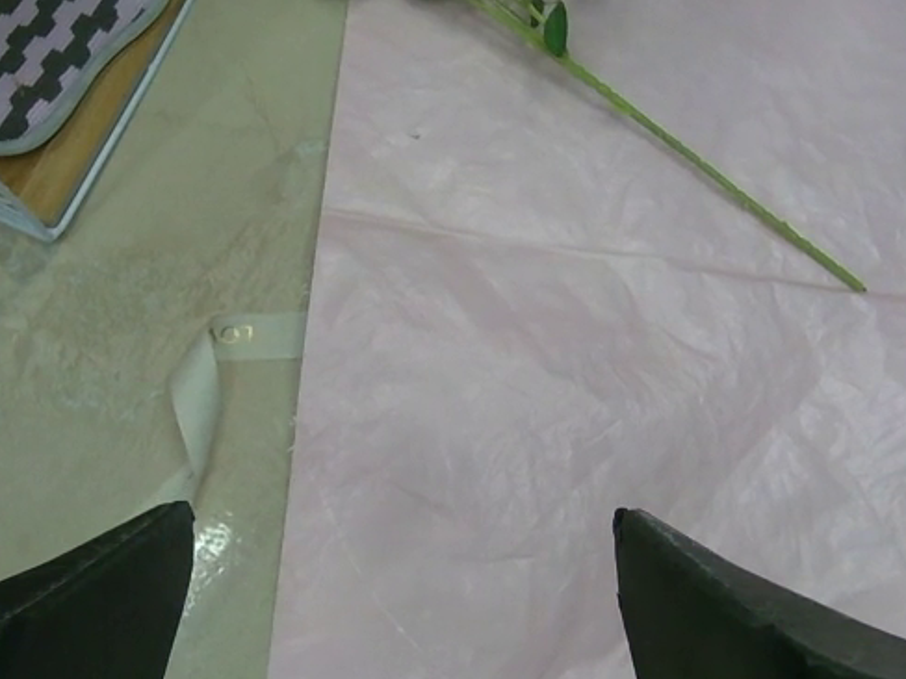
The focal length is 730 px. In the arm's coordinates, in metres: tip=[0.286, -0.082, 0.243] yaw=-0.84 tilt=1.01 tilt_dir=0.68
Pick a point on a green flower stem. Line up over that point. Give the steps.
Green flower stem: at (496, 12)
Going straight down, the gripper lands at: (382, 523)
Gap right in the image ≈ 0.060 m
Gap up in the image ≈ 0.287 m
Image right, in the arm's axes = (cos(yaw), sin(yaw)) = (cos(-0.84), sin(-0.84)) = (0.667, -0.745)
Image up, in the arm's axes = (-sin(yaw), cos(yaw)) = (0.745, 0.667)
Move = gap right × image right + gap up × image up = 0.060 × (0.667, -0.745) + 0.287 × (0.745, 0.667) = (0.254, 0.147) m
New position = tip + move = (0.286, -0.082) + (0.254, 0.147) = (0.540, 0.065) m
Length of the move = √(0.254² + 0.147²) = 0.293 m
Already lined up (within 0.02 m)? 0.293 ≥ 0.02, so no
